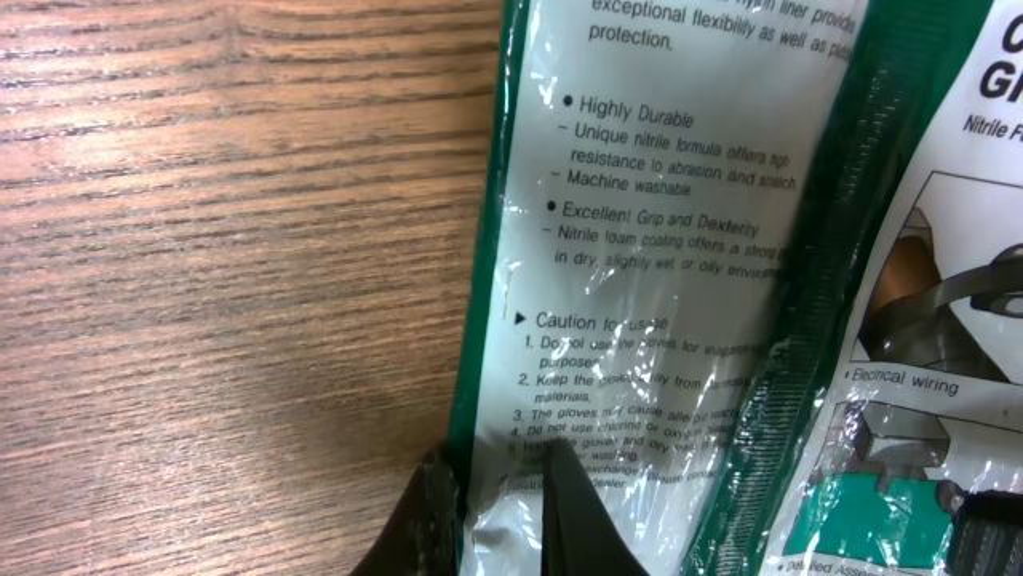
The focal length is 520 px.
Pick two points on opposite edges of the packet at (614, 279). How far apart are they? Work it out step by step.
Physical span ≈ 5.4 cm
Edges: (476, 262), (778, 301)
Span in the image = √((778 − 476)² + (301 − 262)²) = 305 px
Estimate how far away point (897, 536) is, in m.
0.114
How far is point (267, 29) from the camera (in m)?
0.072
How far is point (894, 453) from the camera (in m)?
0.110
